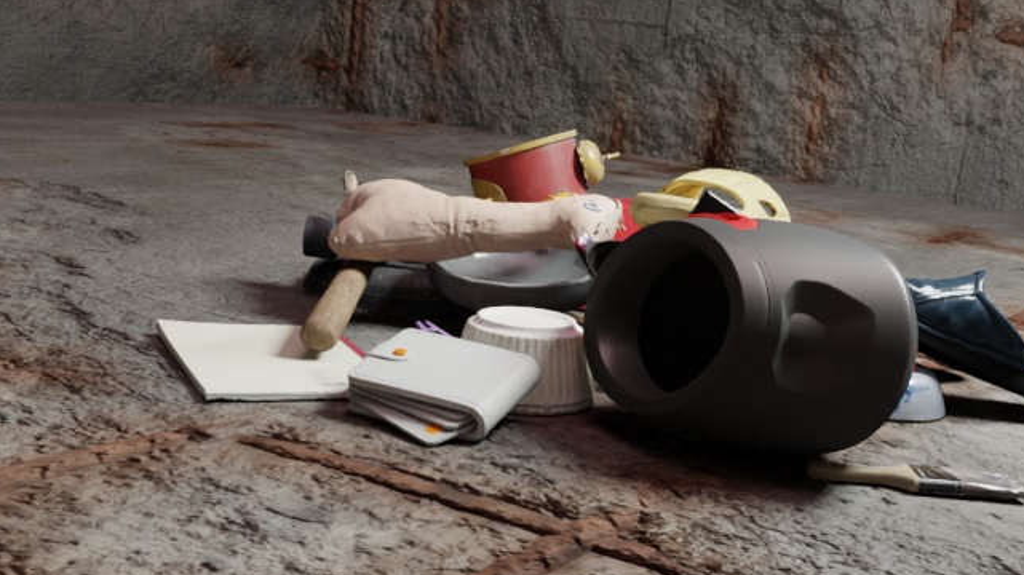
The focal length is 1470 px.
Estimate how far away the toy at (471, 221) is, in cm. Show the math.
Opposite edges: (336, 219), (620, 219)
Physical size ≈ 25.9 cm
Apparent size = 620 − 336 = 284 px
Depth = focal length × physical size ÷ apparent size = 1470 × 25.9 ÷ 284 = 134.1 cm
